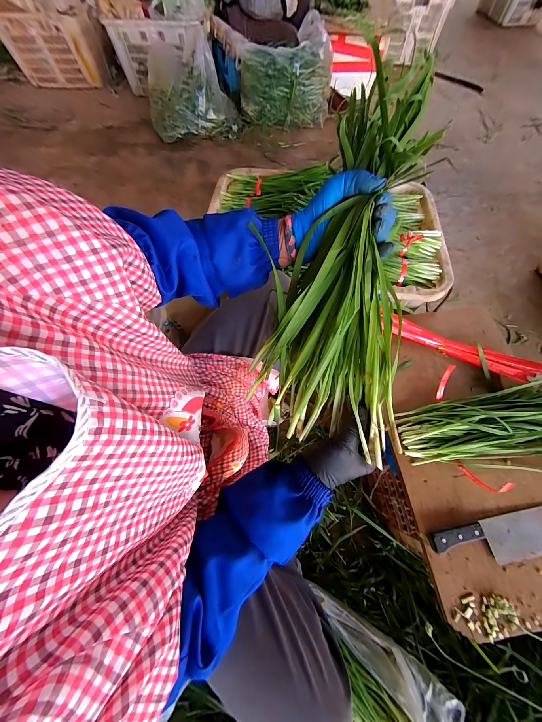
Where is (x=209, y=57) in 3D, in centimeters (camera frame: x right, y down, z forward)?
(-34.6, -172.2, 135.1)

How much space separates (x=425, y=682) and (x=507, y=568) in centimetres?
30.0

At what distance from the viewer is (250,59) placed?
1371mm

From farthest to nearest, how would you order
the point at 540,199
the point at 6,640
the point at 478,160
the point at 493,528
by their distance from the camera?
1. the point at 478,160
2. the point at 540,199
3. the point at 493,528
4. the point at 6,640

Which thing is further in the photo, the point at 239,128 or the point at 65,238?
the point at 239,128

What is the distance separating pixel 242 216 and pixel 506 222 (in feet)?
5.092

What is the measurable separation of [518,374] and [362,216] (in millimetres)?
541

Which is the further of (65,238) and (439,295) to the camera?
(439,295)

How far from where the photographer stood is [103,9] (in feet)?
4.829

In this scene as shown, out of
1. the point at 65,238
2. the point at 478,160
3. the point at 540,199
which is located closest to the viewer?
the point at 65,238

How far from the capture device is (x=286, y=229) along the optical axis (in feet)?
0.968

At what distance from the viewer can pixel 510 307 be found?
1002 mm

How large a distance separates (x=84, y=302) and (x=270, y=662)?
442 millimetres

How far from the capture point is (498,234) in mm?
1139

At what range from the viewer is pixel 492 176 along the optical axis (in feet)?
4.225

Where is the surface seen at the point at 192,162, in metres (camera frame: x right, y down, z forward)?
(-0.468, -1.189, 1.430)

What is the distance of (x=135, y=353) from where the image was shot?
261 millimetres

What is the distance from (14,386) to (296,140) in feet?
6.642

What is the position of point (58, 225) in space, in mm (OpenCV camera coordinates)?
(-146, -93, 164)

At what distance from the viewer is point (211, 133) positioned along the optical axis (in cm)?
153.0

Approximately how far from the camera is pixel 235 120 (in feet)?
5.127

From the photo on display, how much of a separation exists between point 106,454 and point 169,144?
202.7cm
